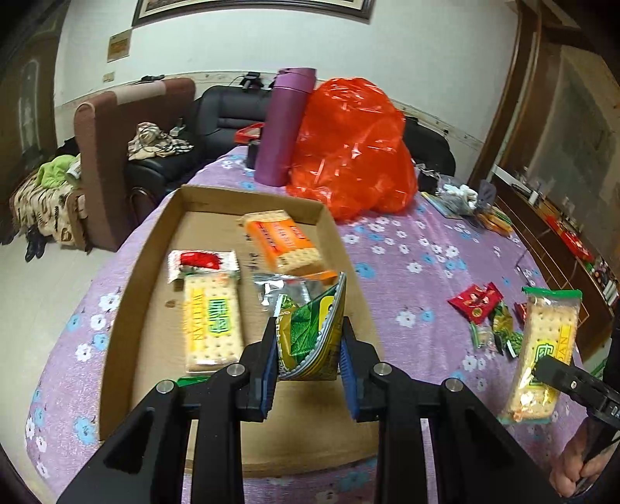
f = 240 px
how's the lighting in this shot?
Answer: the room is fairly evenly lit, with some shiny highlights on the plastic wrapping.
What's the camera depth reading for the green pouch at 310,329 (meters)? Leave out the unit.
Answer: 0.105
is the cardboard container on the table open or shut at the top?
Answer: open
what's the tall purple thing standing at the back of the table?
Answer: a bottle or thermos
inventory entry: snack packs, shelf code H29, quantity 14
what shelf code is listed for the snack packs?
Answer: H29
